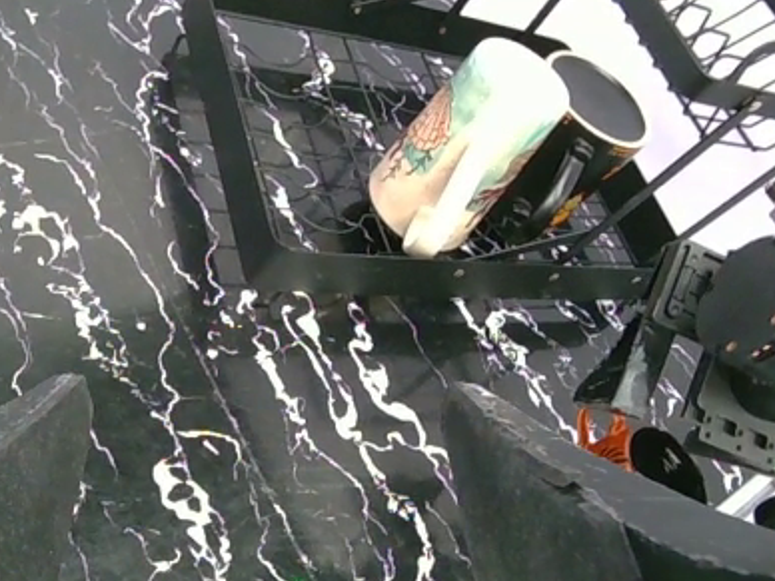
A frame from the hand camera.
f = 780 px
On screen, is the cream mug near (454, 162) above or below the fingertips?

Above.

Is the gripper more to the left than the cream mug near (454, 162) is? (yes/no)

Yes.

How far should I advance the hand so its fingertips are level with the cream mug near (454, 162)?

Approximately 344mm.

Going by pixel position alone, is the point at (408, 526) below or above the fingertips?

Below.

